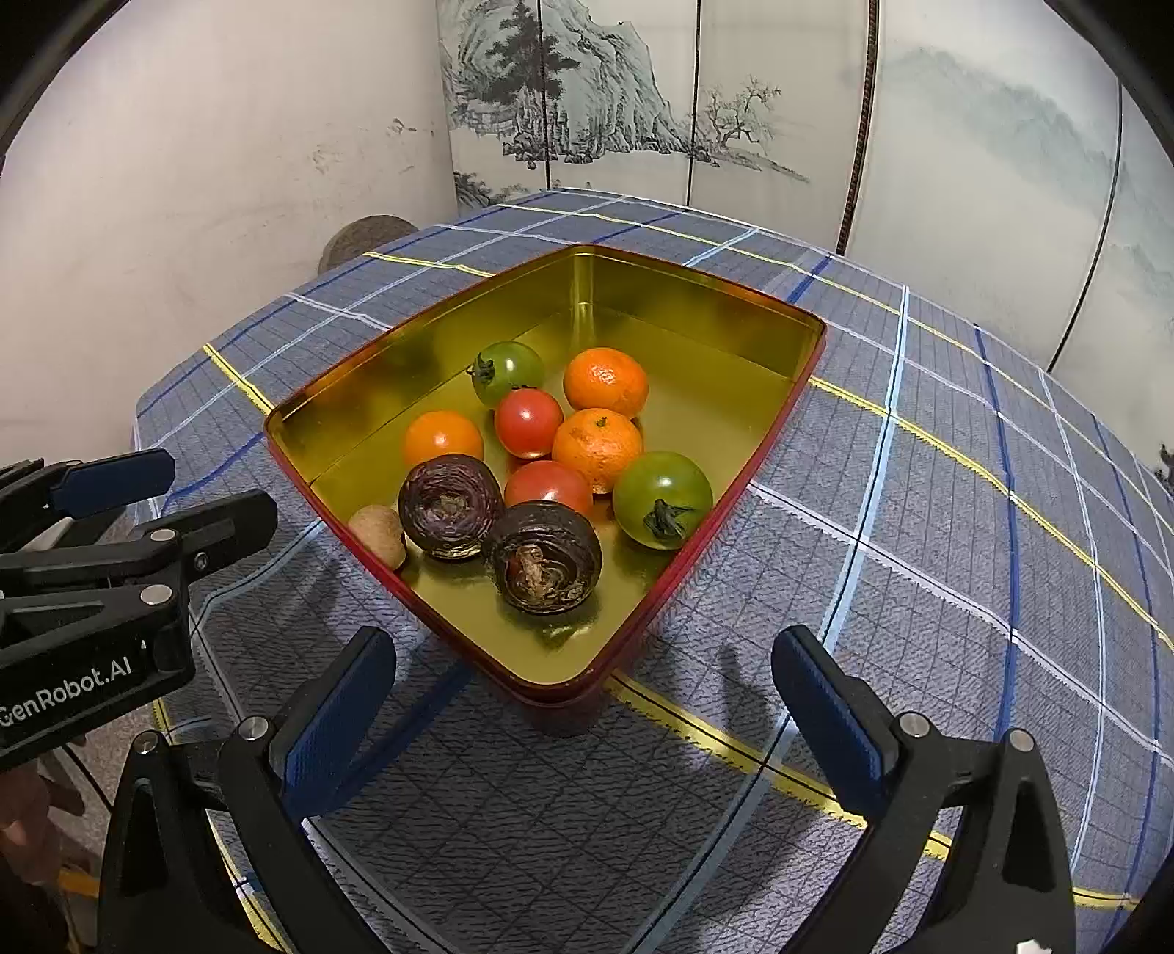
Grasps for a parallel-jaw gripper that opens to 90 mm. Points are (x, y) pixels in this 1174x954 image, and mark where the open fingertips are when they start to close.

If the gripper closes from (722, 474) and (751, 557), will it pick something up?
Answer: No

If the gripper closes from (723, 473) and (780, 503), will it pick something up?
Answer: Yes

